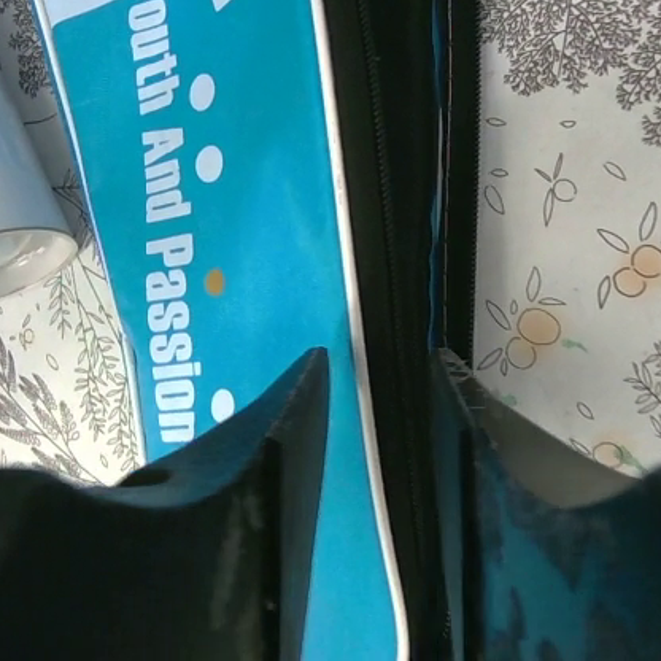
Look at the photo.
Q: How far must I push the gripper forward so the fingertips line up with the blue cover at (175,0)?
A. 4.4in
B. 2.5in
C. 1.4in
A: A.
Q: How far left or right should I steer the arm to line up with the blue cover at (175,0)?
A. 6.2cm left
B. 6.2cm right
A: A.
